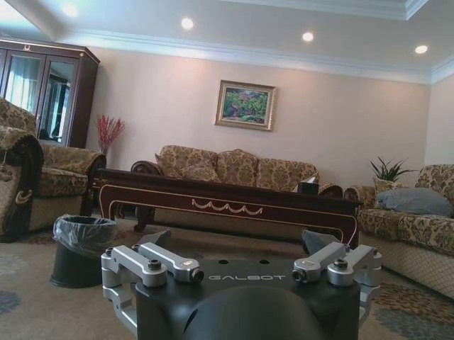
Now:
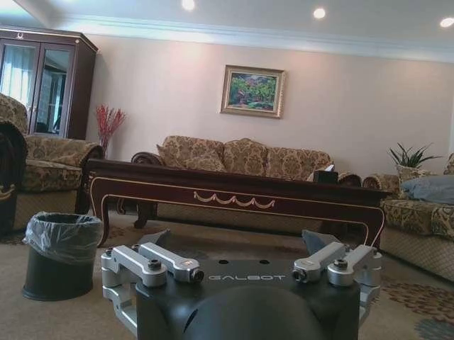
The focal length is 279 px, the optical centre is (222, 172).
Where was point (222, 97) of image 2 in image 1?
[217, 110]
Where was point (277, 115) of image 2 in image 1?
[267, 128]
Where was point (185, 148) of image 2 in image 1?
[181, 157]
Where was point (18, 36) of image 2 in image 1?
[25, 48]
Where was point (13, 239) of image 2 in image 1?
[28, 239]
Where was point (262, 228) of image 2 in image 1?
[252, 233]
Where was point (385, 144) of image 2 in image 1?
[366, 158]
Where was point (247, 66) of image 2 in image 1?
[241, 82]
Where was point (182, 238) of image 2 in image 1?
[179, 241]
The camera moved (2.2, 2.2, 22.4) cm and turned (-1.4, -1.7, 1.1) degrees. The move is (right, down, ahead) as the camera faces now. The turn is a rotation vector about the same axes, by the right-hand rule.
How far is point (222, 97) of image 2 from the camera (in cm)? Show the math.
In image 1: (217, 110)
Lens distortion: small
Corrected for the turn = (217, 110) rotated by (1.4, 1.7, -1.1) degrees = (224, 103)
Shift in y = 103 − 97 = 6 px, too small to triangulate
Estimated depth ≈ 372.1 cm
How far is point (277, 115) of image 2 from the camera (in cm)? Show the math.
In image 1: (267, 128)
Lens distortion: small
Corrected for the turn = (267, 128) rotated by (1.4, 1.7, -1.1) degrees = (275, 120)
Shift in y = 120 − 115 = 5 px, too small to triangulate
Estimated depth ≈ 365.9 cm
